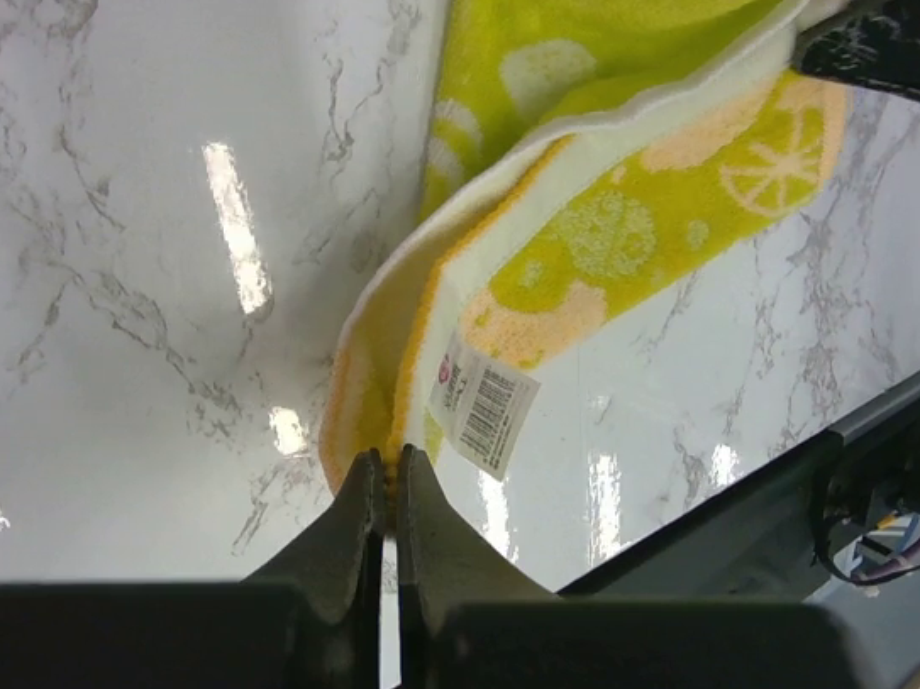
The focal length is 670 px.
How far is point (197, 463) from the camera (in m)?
0.185
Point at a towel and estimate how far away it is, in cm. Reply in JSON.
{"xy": [624, 127], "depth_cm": 19.1}
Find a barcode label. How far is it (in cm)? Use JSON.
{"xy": [482, 398], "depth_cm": 18.6}
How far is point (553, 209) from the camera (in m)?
0.194
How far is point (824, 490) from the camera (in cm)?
37.6
